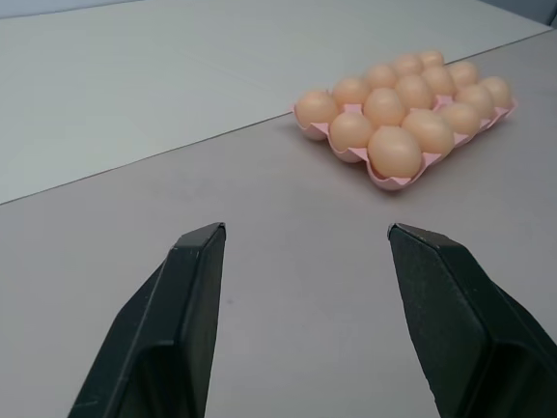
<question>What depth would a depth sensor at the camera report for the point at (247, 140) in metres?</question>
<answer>0.370 m</answer>
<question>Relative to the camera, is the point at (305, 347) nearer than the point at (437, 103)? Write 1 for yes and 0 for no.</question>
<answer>1</answer>
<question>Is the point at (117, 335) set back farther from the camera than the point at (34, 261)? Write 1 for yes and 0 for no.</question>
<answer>0</answer>
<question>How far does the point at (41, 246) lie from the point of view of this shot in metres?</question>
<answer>0.263 m</answer>
